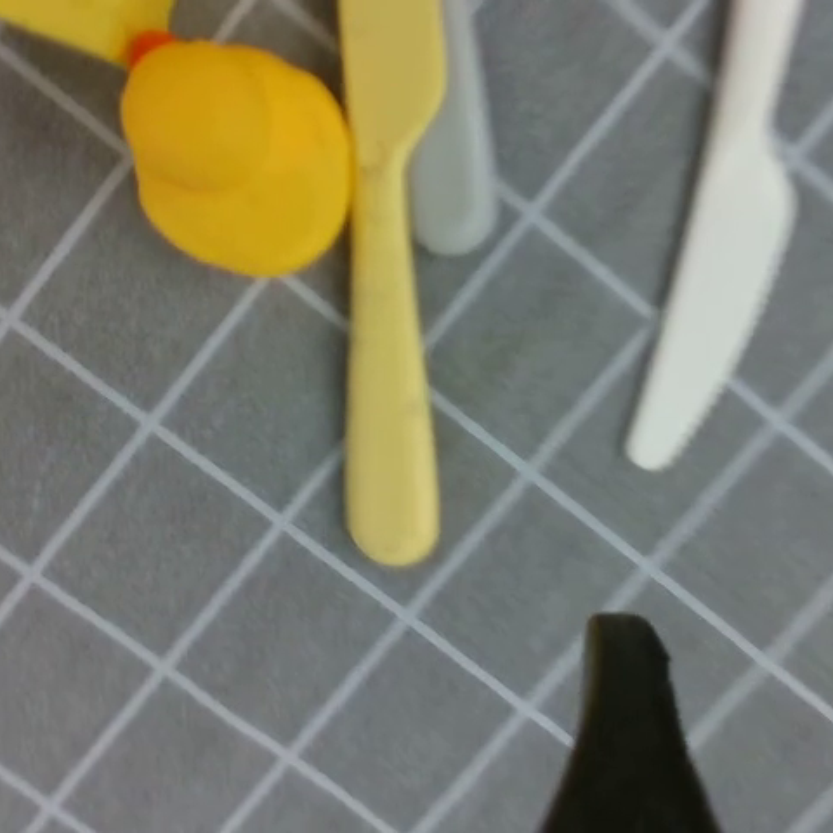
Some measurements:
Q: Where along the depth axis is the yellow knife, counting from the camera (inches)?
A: 9.5 in
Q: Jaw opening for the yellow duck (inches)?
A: 1.9 in
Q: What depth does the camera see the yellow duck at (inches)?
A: 8.4 in
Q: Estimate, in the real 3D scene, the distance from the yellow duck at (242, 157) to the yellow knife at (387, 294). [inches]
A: 1.8 in
